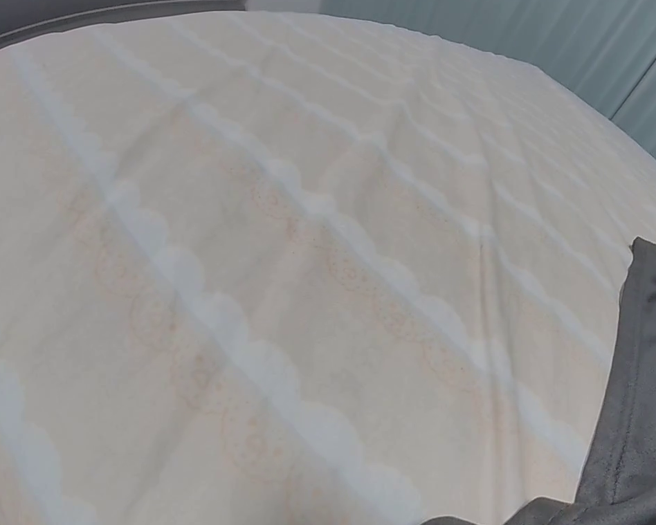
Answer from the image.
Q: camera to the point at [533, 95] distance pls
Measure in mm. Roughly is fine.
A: 625 millimetres
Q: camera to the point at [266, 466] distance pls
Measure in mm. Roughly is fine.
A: 94 millimetres
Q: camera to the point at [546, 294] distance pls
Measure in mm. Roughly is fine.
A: 182 millimetres
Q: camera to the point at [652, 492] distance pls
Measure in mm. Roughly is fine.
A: 93 millimetres
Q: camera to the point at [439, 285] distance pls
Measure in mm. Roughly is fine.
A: 164 millimetres
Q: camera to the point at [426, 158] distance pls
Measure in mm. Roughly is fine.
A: 253 millimetres
